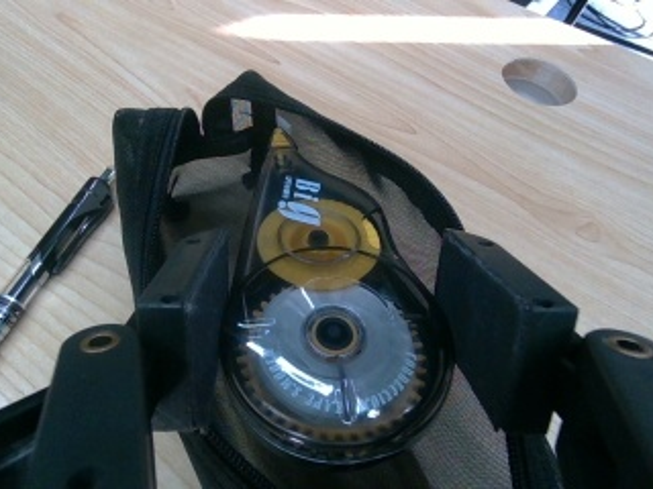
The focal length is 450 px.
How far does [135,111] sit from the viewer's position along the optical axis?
0.156 m

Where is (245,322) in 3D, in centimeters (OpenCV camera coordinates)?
(-1.7, 1.6, 9.1)

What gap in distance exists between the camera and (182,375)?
72mm

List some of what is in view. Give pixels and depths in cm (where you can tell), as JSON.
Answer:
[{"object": "clear correction tape dispenser", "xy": [307, 219]}, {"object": "black zip pouch", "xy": [164, 153], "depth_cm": 13.6}]

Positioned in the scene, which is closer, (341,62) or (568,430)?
(568,430)

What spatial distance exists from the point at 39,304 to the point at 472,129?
0.246 metres

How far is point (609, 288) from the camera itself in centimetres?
22.2

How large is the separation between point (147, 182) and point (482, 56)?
27.1 cm

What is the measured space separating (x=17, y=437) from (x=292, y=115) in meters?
0.130

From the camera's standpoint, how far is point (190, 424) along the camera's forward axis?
0.076 m

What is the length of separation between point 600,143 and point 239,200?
223mm

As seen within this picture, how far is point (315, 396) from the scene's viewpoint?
0.277 ft

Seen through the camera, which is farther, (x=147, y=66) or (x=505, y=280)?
(x=147, y=66)

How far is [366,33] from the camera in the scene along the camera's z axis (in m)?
0.313

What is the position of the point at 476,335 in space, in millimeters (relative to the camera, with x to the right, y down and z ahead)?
(28, 17, 87)

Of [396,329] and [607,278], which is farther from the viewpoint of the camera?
[607,278]

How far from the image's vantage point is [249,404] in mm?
84

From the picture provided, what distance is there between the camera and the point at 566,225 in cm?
24.1
